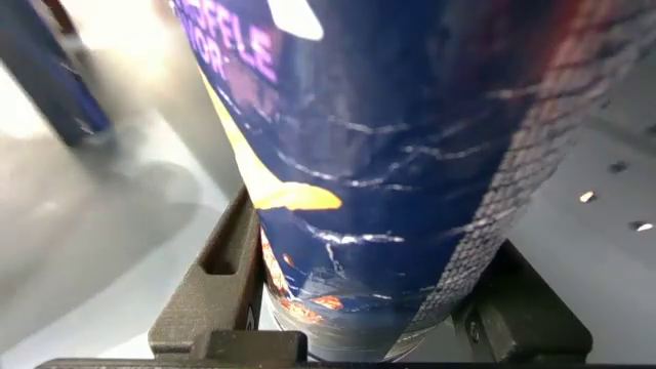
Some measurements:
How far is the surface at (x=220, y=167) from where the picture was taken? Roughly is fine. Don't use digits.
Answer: Twenty-five centimetres.
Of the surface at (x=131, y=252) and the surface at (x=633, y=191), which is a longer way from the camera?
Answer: The surface at (x=131, y=252).
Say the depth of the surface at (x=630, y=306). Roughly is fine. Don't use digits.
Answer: Seventeen centimetres.
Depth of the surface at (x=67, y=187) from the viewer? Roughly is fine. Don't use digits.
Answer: Twenty-three centimetres.
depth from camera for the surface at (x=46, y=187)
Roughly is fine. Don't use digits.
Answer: Twenty-three centimetres.
